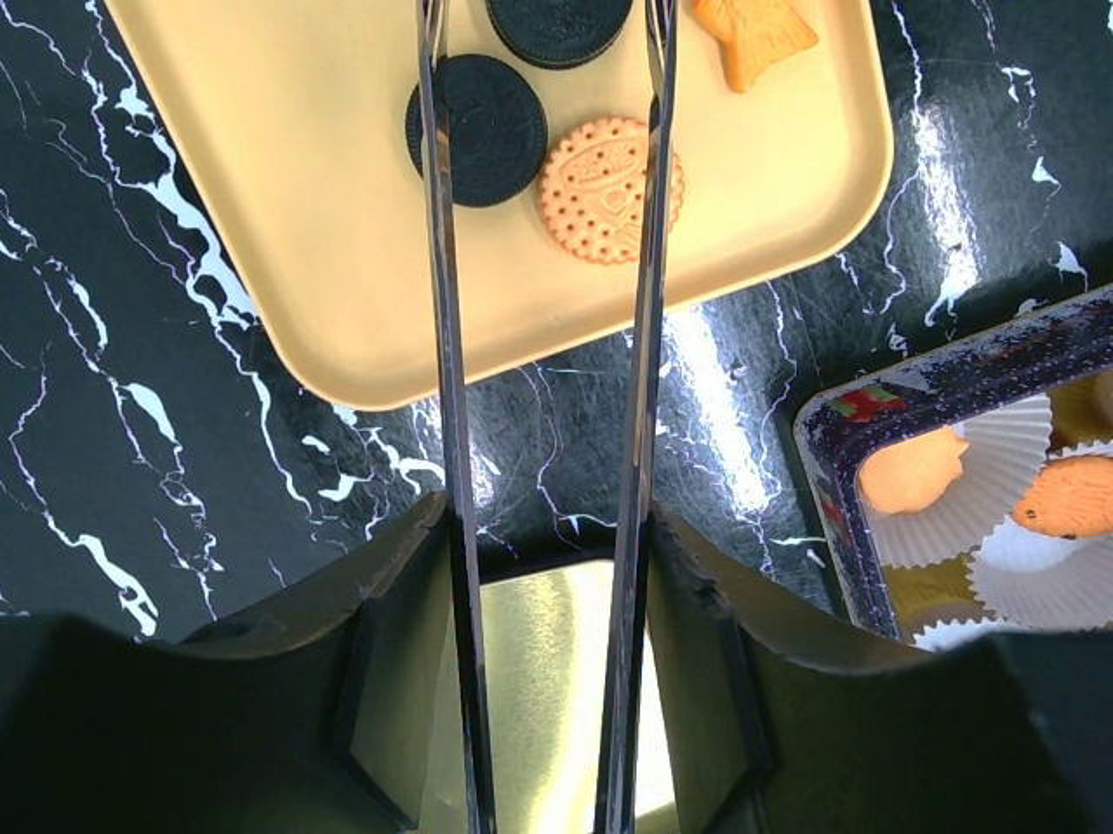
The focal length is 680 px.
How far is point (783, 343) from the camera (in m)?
0.25
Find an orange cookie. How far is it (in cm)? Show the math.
Location: (593, 174)
Opposite edges: (587, 259), (596, 120)
Apparent size = sqrt((596 - 587)^2 + (259 - 120)^2) = 139 px
Physical size: about 4.4 cm
Distance = focal length * physical size / apparent size = 680 * 4.4 / 139 = 21.5 cm
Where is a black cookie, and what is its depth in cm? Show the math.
Location: (496, 113)
Opposite edges: (483, 57), (506, 199)
Apparent size = sqrt((506 - 483)^2 + (199 - 57)^2) = 144 px
Physical size: about 4.3 cm
Distance = focal length * physical size / apparent size = 680 * 4.3 / 144 = 20.3 cm
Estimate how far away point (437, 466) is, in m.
0.27
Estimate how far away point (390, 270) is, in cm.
24.1
